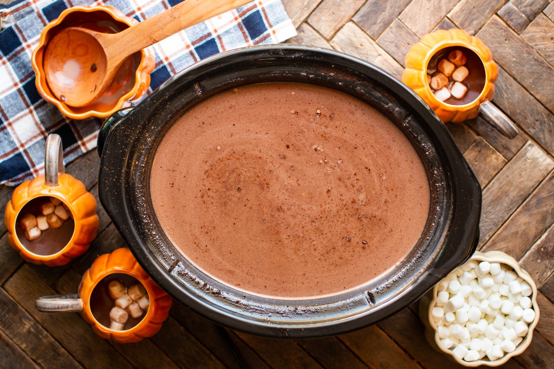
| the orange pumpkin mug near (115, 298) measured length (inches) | 5.1 |
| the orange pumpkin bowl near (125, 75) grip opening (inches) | 4.7 |
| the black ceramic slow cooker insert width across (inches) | 12.6 |
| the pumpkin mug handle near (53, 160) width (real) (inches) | 0.7 |
